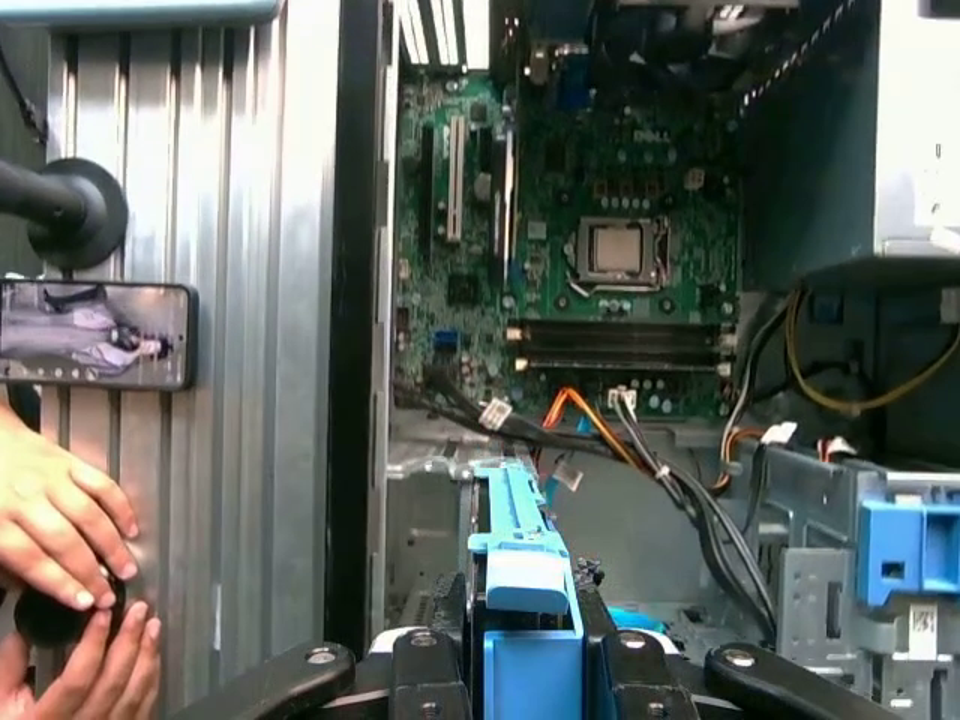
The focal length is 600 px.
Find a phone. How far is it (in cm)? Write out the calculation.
Position in the image: (122, 336)
Edges: (95, 385), (99, 282)
Apparent span = √((99 - 95)² + (385 - 282)²) = 103 px
Real span ≈ 7.6 cm
Distance = focal length × real span / apparent span = 600 × 7.6 / 103 = 44.3 cm
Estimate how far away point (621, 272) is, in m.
0.419
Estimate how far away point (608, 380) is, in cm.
41.5
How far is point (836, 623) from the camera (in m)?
0.280
